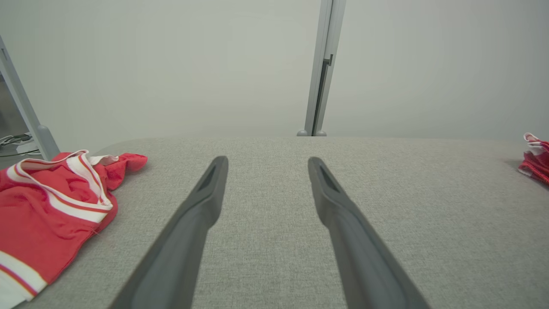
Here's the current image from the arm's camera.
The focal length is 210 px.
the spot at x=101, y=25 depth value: 58 cm
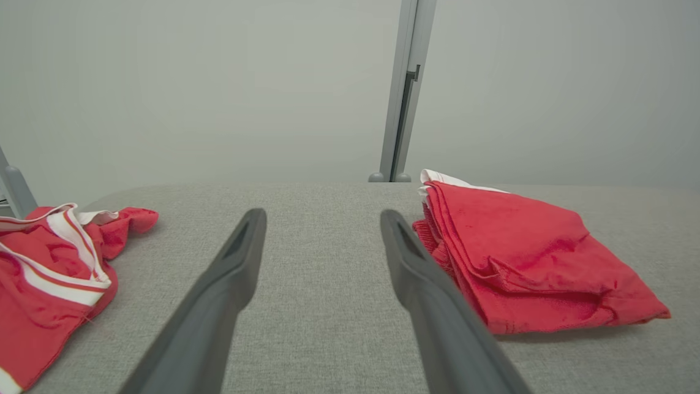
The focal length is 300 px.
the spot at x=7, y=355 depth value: 18 cm
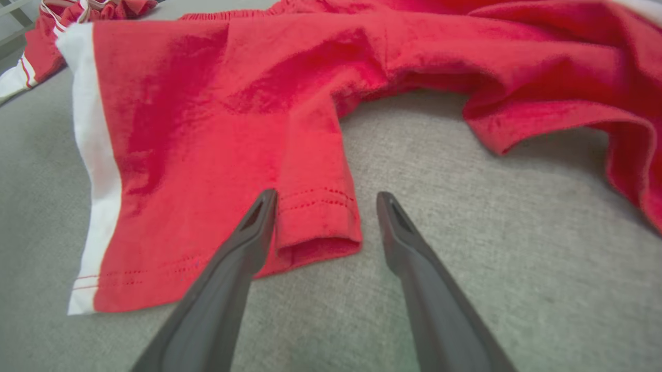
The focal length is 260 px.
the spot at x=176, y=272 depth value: 11 cm
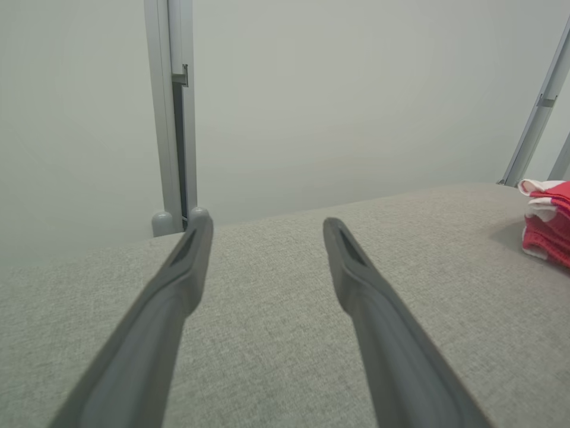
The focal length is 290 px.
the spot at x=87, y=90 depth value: 41 cm
